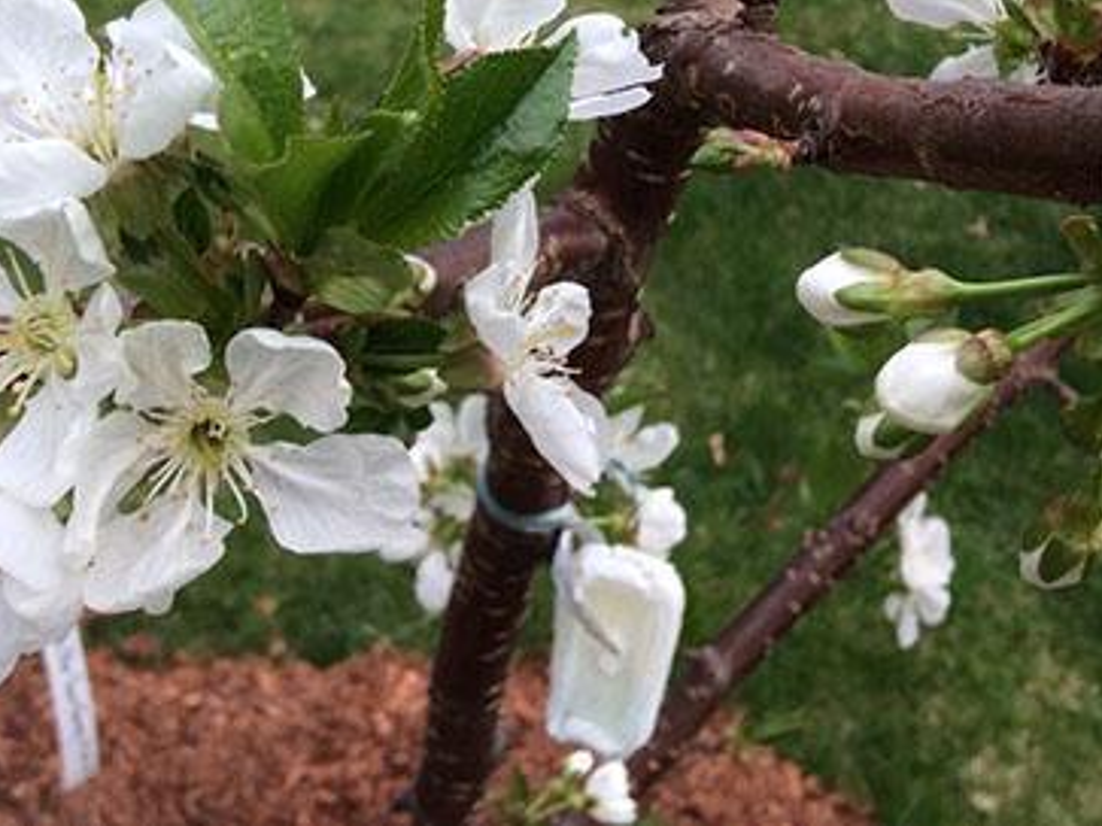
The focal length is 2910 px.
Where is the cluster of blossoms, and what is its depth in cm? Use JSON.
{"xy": [65, 359], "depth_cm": 33.6}
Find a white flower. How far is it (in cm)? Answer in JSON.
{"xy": [226, 463], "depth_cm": 33.4}
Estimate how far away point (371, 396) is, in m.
0.343
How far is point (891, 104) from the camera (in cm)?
33.8
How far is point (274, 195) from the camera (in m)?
0.314
